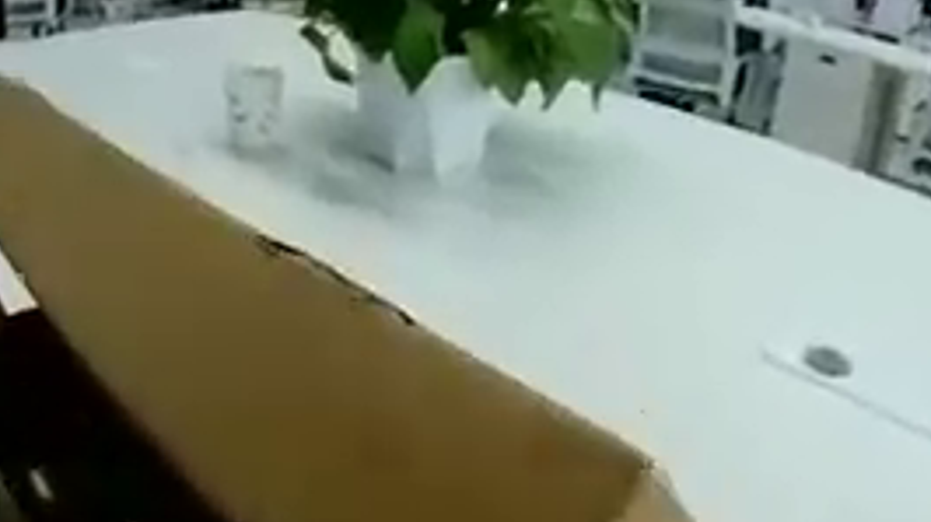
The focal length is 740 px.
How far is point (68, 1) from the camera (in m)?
4.47
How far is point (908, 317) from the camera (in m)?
0.56
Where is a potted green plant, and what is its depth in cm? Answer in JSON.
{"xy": [467, 5], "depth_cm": 64.6}
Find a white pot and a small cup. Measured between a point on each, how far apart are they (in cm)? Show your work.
White pot: at (428, 134), depth ≈ 74.0 cm
Small cup: at (250, 85), depth ≈ 77.5 cm
Gap across the image ≈ 20.6 cm
Depth gap = 77.5 - 74.0 = 3.5 cm
Straight-line distance = √(gap across the image² + depth gap²) = √(20.6² + 3.5²) = 20.9 cm
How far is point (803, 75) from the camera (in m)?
2.86
